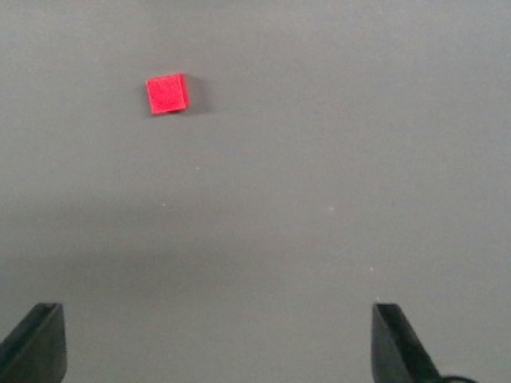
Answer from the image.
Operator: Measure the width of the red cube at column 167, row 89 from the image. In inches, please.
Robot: That'd be about 1.5 in.
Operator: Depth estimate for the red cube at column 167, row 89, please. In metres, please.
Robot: 0.546 m.
